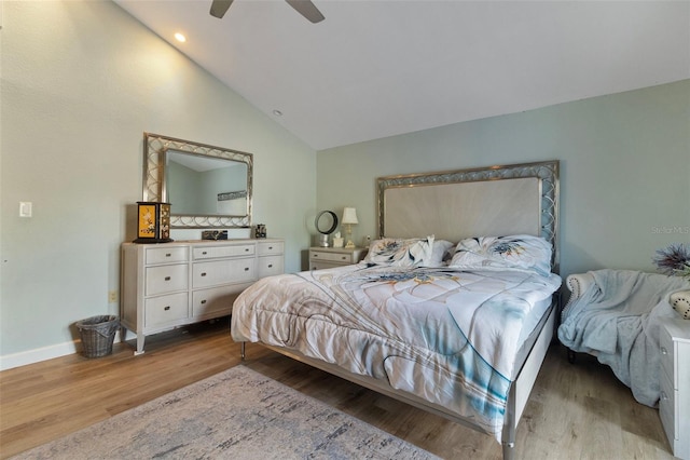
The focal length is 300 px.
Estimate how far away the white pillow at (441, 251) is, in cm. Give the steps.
Endpoints: (446, 240), (435, 267)
True size ≈ 31.2 cm
Size in pixels = √((446 − 435)² + (267 − 240)²) = 29 px
Depth = focal length × true size / size in pixels = 300 × 31.2 / 29 = 322.8 cm
